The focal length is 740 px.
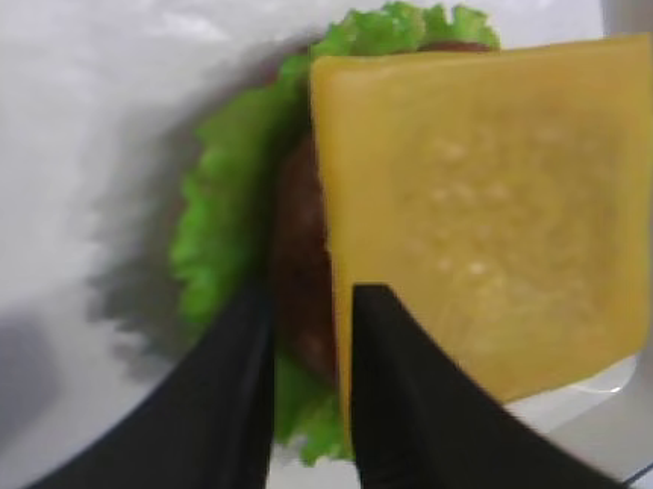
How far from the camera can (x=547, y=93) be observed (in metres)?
0.163

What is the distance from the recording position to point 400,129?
0.481 feet

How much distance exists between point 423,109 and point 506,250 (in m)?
0.040

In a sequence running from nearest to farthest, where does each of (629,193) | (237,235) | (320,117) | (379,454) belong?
(379,454)
(320,117)
(237,235)
(629,193)

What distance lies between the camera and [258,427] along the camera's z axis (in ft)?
0.325

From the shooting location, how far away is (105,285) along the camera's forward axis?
0.562 feet

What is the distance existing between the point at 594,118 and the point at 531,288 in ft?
0.137

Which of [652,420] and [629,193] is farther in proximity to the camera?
[652,420]

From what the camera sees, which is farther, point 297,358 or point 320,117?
point 297,358

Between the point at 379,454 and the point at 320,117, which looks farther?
the point at 320,117

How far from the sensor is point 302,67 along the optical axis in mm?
160

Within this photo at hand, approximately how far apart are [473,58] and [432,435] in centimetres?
9.7

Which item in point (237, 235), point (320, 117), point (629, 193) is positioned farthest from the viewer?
point (629, 193)

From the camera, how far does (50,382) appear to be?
17.0 centimetres

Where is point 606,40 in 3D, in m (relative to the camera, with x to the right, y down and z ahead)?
(0.065, -0.047, 0.170)

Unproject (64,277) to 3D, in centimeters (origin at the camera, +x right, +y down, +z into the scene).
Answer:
(-5.8, 0.7, 16.6)

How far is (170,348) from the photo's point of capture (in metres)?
0.183

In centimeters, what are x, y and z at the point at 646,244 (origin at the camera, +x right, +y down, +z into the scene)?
(8.1, 0.0, 19.2)

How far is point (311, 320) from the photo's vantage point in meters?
0.155

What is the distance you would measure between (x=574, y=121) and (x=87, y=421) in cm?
13.1

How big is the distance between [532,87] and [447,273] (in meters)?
0.045

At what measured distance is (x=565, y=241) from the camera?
175 mm

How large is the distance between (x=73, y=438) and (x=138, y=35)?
93 millimetres
